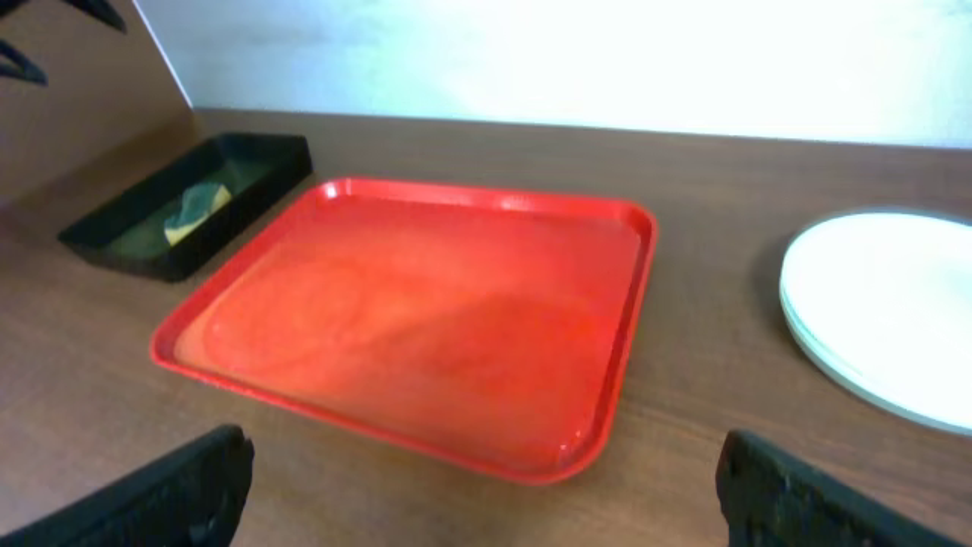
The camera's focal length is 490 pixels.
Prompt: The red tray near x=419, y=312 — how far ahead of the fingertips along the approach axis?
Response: roughly 31.1 centimeters

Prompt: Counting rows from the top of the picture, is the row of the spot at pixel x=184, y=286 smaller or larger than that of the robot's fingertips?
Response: smaller

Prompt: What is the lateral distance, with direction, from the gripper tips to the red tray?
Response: left: 5.7 centimeters

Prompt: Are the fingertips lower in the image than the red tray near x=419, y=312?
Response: yes

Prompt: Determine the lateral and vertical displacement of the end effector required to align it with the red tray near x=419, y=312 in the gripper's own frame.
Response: left: 5.7 centimeters; down: 14.3 centimeters

